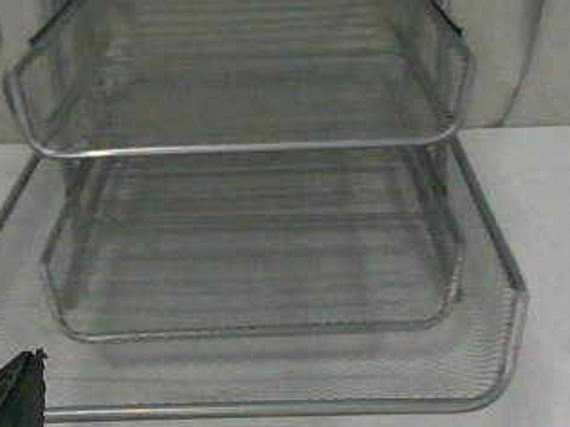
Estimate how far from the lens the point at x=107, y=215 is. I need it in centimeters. 62.0 cm
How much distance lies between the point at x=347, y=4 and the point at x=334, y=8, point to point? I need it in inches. 0.5 in
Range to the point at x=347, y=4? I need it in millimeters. 680 mm
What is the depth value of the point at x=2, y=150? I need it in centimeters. 72.3 cm
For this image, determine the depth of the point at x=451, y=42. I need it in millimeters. 406 mm
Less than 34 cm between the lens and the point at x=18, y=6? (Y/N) N
